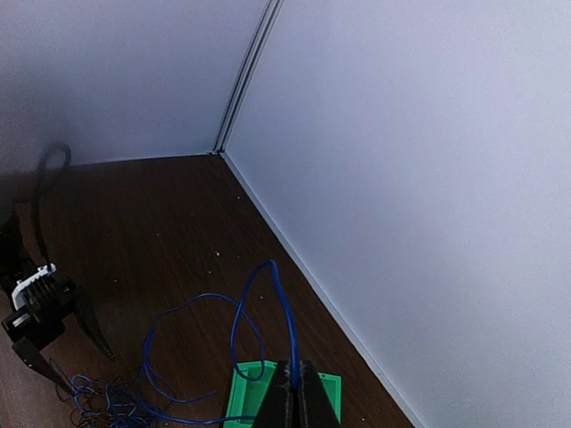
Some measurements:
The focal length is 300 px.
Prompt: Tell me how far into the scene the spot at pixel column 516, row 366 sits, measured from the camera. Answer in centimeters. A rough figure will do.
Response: 38 cm

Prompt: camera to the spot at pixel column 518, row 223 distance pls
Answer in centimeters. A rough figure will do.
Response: 38 cm

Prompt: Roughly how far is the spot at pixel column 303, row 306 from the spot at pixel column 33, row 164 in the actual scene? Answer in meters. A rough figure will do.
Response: 0.78 m

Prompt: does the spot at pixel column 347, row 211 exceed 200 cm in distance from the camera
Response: no

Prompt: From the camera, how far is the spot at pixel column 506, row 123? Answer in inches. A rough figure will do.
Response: 15 in

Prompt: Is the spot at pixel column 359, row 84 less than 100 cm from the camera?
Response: yes

